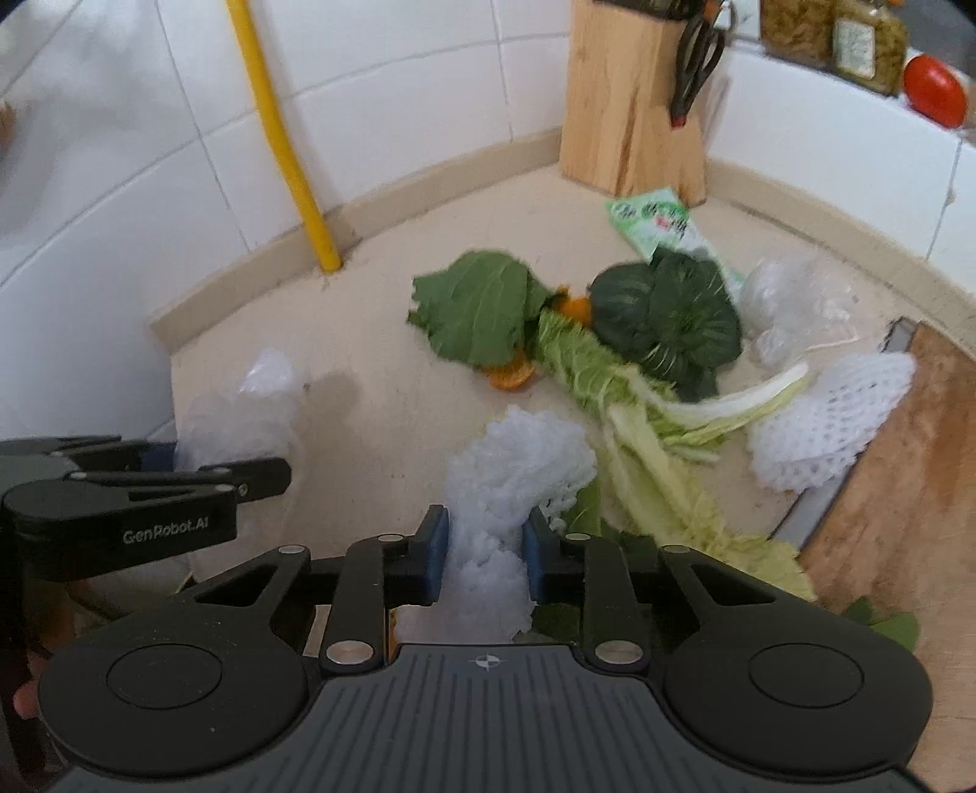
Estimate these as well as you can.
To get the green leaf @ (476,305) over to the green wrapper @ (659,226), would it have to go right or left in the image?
Right
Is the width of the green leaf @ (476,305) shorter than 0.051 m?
No
